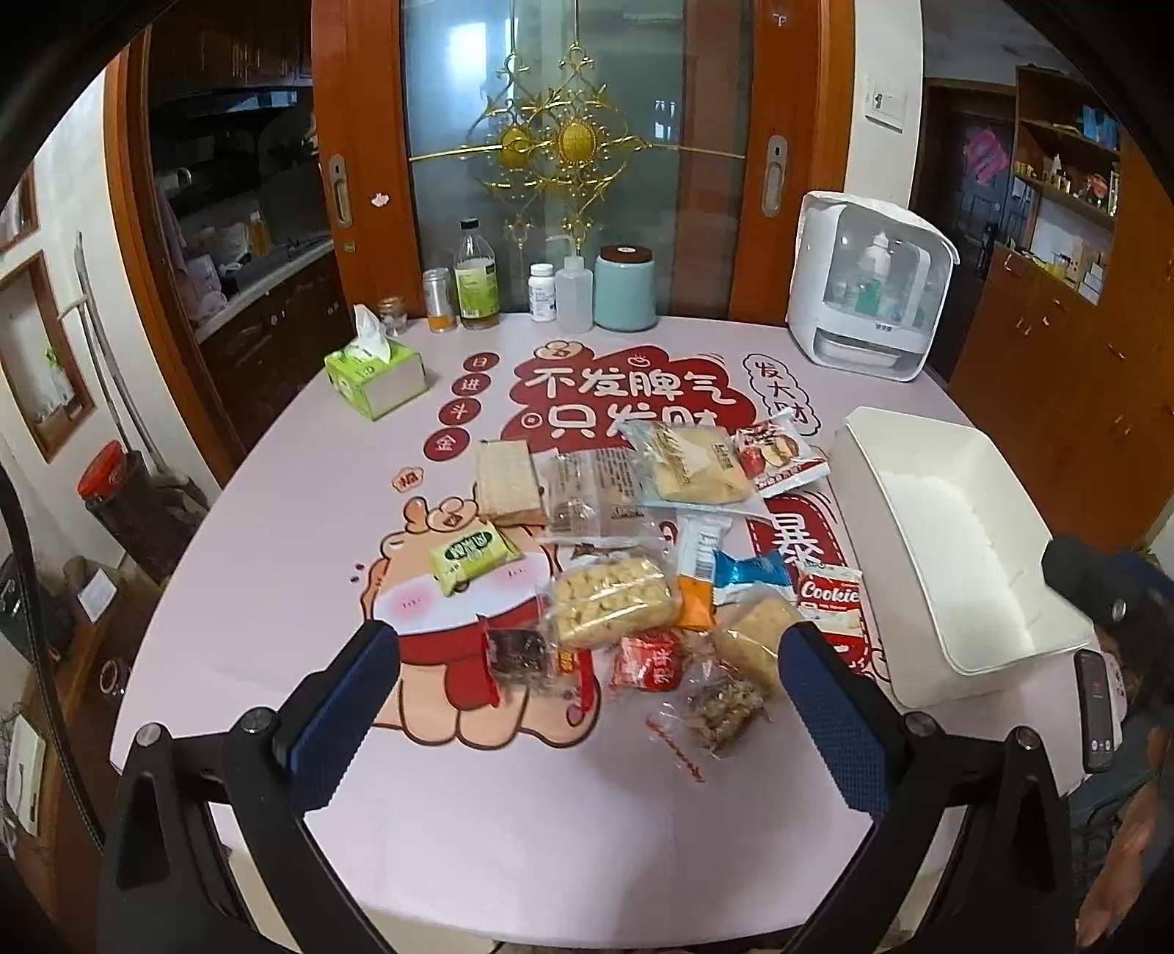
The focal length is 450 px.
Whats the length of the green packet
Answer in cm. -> 7.0 cm.
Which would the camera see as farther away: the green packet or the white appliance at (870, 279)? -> The white appliance.
